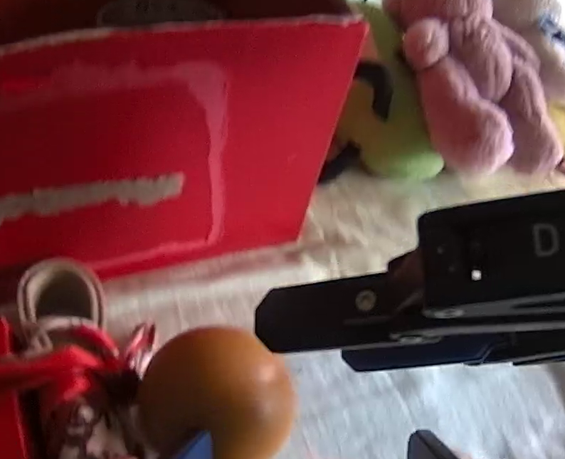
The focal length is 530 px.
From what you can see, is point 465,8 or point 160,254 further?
point 465,8

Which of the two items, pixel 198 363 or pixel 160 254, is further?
pixel 160 254

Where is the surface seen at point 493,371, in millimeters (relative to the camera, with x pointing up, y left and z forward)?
(-70, -108, 248)

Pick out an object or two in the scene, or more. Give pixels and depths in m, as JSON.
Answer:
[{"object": "small shoe", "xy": [62, 294], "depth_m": 0.206}]

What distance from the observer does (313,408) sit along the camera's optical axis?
217mm

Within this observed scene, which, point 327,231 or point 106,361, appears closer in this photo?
point 106,361

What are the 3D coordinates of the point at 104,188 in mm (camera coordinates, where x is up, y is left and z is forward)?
(17, 68, 197)

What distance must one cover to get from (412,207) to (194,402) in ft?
0.68

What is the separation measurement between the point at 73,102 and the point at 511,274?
143mm

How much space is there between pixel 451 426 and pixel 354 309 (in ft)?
0.44

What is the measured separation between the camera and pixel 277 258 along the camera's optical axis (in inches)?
10.58

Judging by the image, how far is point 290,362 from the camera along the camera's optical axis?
0.757 feet

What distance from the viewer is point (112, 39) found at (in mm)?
152

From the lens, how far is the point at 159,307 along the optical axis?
0.778ft

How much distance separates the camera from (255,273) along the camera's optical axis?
26.0 cm

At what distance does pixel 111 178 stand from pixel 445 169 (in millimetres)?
232

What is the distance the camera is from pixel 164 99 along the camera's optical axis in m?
0.18

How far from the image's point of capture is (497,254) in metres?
0.09
